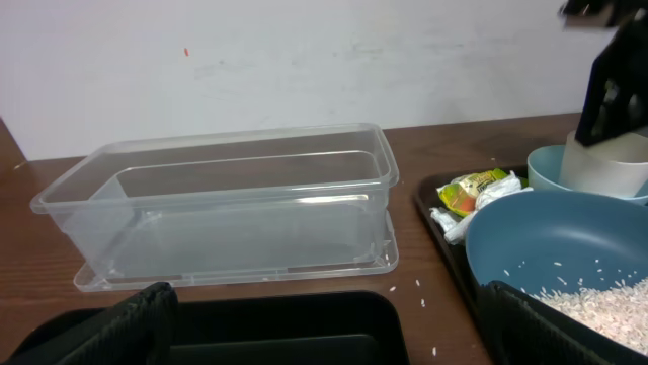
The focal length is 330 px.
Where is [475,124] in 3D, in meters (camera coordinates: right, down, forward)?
(0.276, -0.110, 0.608)

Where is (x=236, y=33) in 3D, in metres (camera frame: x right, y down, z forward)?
(-0.144, -0.238, 0.522)

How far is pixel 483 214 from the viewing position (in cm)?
30.5

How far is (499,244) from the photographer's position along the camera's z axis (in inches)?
12.23

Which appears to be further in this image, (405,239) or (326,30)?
(326,30)

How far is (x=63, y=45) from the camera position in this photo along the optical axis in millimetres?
515

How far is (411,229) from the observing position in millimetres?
370

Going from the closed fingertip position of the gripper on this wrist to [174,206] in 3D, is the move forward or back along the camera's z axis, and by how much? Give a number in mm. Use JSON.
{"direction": "forward", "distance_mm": 172}

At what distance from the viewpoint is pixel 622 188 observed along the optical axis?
30.3cm

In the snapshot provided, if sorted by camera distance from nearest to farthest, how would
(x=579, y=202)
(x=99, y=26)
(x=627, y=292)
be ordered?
(x=627, y=292)
(x=579, y=202)
(x=99, y=26)

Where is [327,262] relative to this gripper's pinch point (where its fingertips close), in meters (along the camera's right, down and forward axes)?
(0.002, 0.044, 0.231)

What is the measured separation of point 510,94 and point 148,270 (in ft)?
2.08

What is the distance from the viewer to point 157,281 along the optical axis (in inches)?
12.85

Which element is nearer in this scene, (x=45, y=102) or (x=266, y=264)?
(x=266, y=264)

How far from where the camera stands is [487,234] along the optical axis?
0.998 feet

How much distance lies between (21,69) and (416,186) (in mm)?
652

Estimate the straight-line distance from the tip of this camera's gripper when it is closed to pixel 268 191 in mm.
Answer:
180

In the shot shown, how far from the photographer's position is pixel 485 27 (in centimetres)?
53.8

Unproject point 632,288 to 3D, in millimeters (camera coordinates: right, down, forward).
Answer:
(255, 87, 271)

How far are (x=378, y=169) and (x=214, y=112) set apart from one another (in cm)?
38.4

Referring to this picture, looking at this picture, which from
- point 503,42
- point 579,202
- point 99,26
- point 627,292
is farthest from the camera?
point 503,42

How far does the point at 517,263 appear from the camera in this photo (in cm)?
30.5

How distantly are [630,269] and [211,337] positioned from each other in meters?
0.36

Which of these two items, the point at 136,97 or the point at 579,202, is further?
the point at 136,97

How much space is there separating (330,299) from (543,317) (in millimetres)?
202

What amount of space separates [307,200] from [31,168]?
60.5 cm

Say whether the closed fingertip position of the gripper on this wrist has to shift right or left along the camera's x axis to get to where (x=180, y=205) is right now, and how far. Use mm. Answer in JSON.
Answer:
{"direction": "left", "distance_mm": 118}
